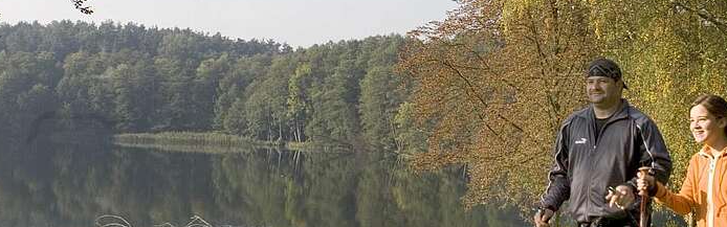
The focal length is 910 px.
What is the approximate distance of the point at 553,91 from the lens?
1766 centimetres

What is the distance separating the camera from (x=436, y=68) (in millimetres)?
20001

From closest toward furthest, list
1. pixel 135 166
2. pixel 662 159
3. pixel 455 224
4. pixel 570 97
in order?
pixel 662 159 → pixel 570 97 → pixel 455 224 → pixel 135 166

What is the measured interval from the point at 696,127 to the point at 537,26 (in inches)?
577

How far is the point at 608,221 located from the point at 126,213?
4004cm

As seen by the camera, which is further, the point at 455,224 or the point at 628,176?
the point at 455,224

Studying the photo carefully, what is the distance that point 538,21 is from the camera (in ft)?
60.6

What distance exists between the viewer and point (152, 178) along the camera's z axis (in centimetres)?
6222

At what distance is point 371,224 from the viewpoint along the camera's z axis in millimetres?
40011

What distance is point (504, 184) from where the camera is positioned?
20.9m

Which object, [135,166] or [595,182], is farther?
[135,166]

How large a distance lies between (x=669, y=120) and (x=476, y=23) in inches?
278

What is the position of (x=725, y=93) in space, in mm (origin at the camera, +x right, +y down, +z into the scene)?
(5545, -300, 13738)

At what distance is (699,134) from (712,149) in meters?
0.10

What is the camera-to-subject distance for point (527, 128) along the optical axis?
18.2 metres

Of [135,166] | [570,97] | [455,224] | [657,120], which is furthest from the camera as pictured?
[135,166]

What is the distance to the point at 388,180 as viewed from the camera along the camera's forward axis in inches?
2431

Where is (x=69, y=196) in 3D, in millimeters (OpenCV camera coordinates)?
(-16529, 4700, 51306)

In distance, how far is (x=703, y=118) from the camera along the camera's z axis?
400 centimetres

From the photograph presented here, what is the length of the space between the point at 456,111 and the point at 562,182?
1566 cm

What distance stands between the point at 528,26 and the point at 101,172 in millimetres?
54132

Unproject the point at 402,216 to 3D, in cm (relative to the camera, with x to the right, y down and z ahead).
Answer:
(189, 491, 4288)

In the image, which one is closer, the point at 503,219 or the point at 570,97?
the point at 570,97
